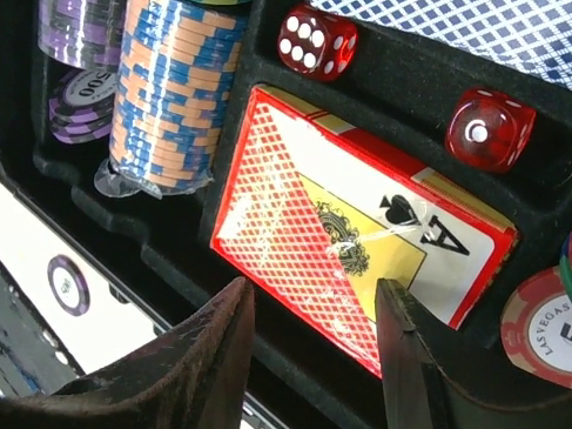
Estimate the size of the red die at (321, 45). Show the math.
True span ≈ 2.3 cm
Endpoints: (280, 30), (352, 57)
Span in pixels = √((352 − 280)² + (57 − 30)²) = 77 px
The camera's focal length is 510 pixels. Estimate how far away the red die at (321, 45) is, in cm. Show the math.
Depth = focal length × true span / span in pixels = 510 × 2.3 / 77 = 15.2 cm
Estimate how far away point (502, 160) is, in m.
0.13
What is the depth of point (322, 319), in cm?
17.0
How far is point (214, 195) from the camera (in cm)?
18.5
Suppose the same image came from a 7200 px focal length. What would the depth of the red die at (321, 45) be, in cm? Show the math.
Depth = focal length × true span / span in pixels = 7200 × 2.3 / 77 = 215.1 cm
